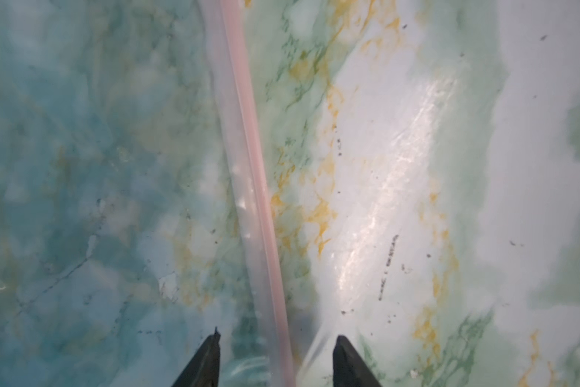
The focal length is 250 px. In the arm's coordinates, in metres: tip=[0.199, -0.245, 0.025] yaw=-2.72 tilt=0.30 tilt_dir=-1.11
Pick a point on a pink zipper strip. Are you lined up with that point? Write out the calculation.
Pink zipper strip: at (251, 184)
Spot straight below the gripper: (272, 321)
Offset right in the picture ≈ -0.009 m
Offset up in the picture ≈ 0.059 m
Picture right, in the arm's axes = (cos(yaw), sin(yaw)) = (cos(-2.72), sin(-2.72)) = (-0.912, -0.409)
Picture up, in the arm's axes = (-sin(yaw), cos(yaw)) = (0.409, -0.912)
Move = offset right · picture right + offset up · picture up = -0.009 · (-0.912, -0.409) + 0.059 · (0.409, -0.912) = (0.032, -0.050) m
Target = tip + move = (0.199, -0.245) + (0.032, -0.050) = (0.231, -0.295) m
Length of the move = √(0.032² + (-0.050)²) = 0.059 m
Lined up (within 0.02 m)? 0.059 ≥ 0.02, so no
